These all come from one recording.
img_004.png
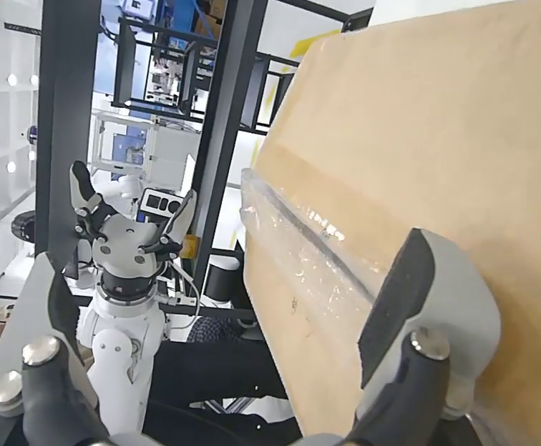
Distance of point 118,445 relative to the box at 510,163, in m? Approximately 0.133 m.
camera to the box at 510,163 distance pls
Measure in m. The depth is 0.116 m.
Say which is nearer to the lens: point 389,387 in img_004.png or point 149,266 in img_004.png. Going with point 389,387 in img_004.png.
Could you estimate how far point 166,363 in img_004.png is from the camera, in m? Close to 0.802 m.
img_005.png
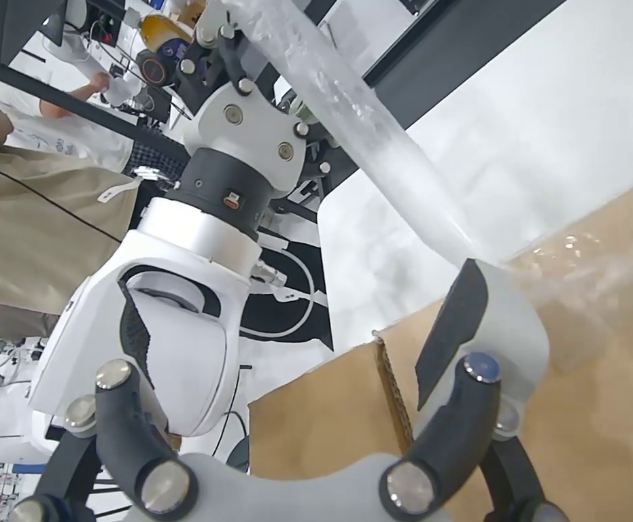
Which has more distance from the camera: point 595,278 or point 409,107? Point 409,107, it's more distant.
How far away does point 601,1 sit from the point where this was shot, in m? The camera is 0.273 m from point 601,1.
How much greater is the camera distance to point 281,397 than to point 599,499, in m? About 0.111 m further away.
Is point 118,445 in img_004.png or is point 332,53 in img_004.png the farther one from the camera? Point 332,53 in img_004.png, it's more distant.
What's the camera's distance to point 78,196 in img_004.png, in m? Point 78,196 in img_004.png sits about 0.336 m away.
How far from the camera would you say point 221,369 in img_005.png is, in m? 0.186 m, roughly.
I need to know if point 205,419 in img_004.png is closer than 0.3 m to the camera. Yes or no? no
